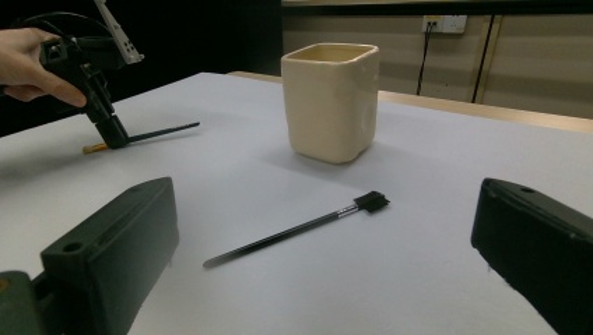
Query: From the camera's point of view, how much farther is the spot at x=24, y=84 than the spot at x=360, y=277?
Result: 120 mm
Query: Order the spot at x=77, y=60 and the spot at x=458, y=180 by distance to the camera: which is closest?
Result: the spot at x=458, y=180
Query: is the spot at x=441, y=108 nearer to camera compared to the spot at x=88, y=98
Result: no
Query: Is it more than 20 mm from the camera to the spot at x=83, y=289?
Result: yes
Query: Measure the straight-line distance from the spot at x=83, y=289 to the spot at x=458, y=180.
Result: 306 mm
